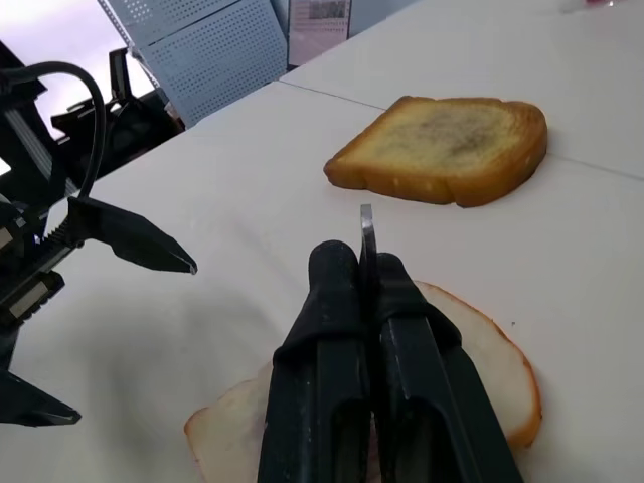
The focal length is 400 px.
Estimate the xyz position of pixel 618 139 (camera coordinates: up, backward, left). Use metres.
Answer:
(0.065, -0.250, -0.192)

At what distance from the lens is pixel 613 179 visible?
225 mm

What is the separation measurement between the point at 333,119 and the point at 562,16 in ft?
0.90

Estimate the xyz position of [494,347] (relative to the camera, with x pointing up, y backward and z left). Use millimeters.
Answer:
(-44, -161, -72)

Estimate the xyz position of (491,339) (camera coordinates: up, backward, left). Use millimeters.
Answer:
(-41, -164, -72)

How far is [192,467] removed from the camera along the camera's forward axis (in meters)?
0.18

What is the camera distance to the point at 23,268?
195mm

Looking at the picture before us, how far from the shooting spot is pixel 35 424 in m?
0.16

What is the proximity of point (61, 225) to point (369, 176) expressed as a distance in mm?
200

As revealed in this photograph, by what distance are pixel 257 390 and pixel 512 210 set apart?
0.581ft

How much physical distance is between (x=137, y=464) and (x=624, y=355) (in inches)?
8.80

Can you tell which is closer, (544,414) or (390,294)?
(390,294)

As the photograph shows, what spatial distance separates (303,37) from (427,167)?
0.96 m

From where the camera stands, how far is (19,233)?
0.626 ft

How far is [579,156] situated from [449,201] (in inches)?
3.40

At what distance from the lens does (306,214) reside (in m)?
0.31

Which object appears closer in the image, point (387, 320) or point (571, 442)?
point (387, 320)

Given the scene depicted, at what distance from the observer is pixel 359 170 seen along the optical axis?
11.95 inches

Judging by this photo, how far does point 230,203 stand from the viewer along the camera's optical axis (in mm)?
375

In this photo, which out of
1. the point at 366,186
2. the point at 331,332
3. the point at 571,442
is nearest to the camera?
the point at 331,332

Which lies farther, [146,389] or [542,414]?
[146,389]

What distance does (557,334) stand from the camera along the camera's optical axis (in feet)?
0.56

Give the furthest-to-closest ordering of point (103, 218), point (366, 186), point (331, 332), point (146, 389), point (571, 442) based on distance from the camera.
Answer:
point (366, 186) → point (146, 389) → point (103, 218) → point (571, 442) → point (331, 332)
